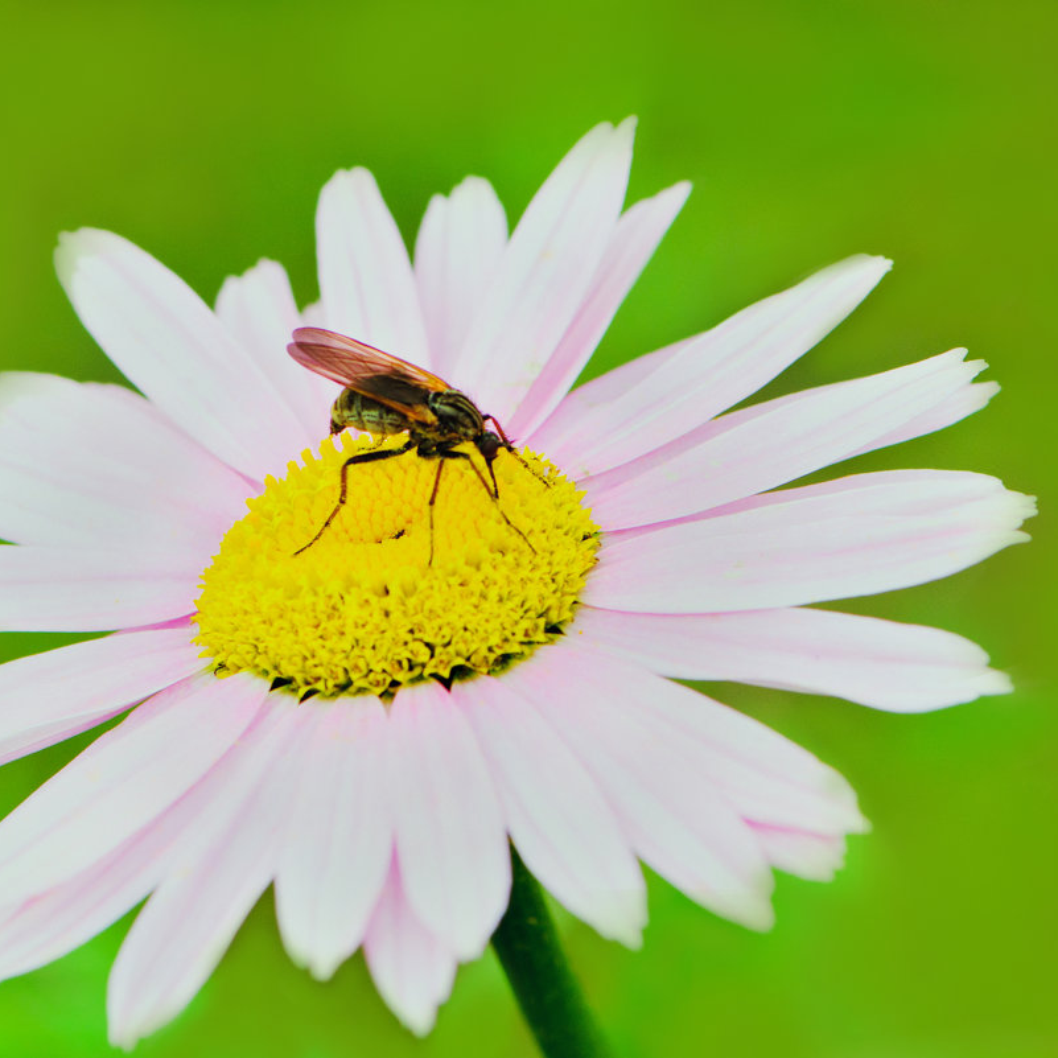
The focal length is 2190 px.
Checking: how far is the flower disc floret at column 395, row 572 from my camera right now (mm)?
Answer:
Approximately 109 mm.
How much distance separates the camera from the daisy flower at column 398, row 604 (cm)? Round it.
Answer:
Maybe 11 cm.
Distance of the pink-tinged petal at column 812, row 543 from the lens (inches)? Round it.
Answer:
4 in.
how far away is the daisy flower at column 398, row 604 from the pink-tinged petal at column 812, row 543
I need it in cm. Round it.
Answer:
roughly 2 cm
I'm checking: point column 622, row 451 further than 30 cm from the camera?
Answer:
No.
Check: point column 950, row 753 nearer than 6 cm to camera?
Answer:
No.
